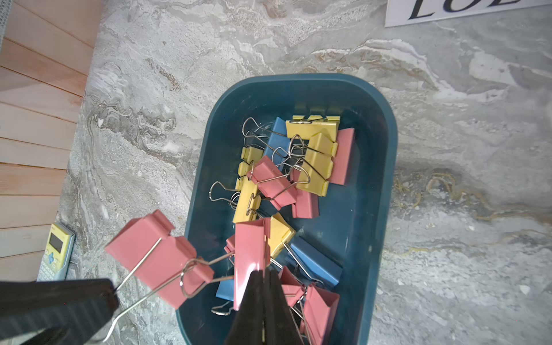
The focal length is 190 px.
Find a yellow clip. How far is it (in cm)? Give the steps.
Location: (248, 205)
Edges: (238, 199), (259, 205)
Size in pixels = sqrt((259 - 238)**2 + (205 - 199)**2) = 22 px
True size ~ 2.4 cm
Distance from the camera = focal length * true size / size in pixels = 190 * 2.4 / 22 = 20.7 cm
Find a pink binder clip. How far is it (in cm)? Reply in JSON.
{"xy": [346, 134], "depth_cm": 18.4}
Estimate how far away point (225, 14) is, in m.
0.294
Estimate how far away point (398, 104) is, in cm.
18.7
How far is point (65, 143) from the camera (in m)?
0.452
